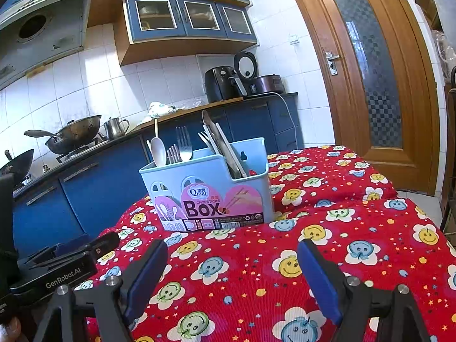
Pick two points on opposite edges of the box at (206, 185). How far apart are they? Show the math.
Physical size: about 12.7 cm
Edge pixels: (200, 149), (214, 229)
Apparent size = sqrt((214 - 200)^2 + (229 - 149)^2) = 81 px
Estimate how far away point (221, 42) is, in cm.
117.8
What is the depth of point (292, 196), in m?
0.31
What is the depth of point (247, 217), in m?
0.27
